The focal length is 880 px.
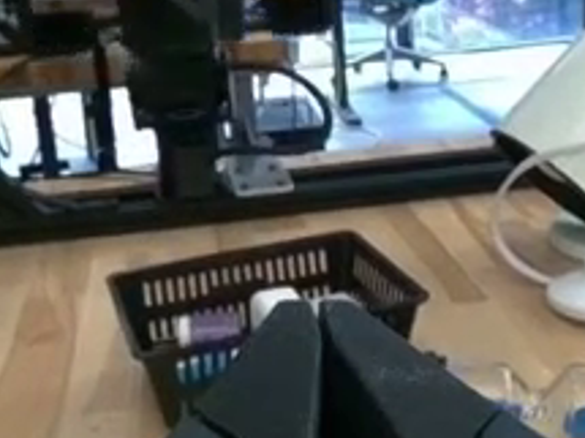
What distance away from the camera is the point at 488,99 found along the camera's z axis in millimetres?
3777

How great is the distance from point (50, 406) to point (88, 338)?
8.1 centimetres

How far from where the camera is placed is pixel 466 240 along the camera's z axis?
680 mm

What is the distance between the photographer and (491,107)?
11.978 feet

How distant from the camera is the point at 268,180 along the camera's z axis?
2.530 ft

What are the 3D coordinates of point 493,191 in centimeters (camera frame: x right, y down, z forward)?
(17.3, -2.4, 77.8)

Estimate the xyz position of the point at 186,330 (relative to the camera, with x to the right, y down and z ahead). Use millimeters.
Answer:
(-62, 64, 508)

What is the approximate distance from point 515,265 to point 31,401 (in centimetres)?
32.8

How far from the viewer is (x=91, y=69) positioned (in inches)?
65.79

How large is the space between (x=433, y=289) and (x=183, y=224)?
238mm

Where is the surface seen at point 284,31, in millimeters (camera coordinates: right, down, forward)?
(-6, -116, 544)

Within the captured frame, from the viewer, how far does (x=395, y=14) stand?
159.45 inches

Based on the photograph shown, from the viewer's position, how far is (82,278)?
655 millimetres

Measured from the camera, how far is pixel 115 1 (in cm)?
50.4

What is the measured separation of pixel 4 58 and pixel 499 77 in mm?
2814

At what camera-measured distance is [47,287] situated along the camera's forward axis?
25.27 inches

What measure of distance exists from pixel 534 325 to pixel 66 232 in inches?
15.35

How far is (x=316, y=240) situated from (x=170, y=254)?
17.8 cm
